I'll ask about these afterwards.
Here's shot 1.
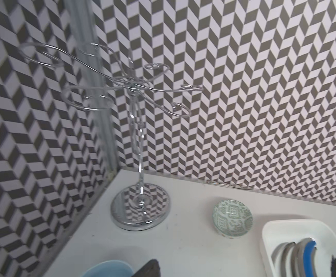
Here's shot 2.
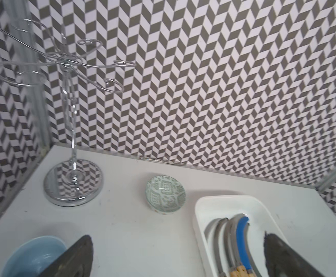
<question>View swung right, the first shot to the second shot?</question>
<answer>yes</answer>
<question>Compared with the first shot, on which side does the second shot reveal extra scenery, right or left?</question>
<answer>right</answer>
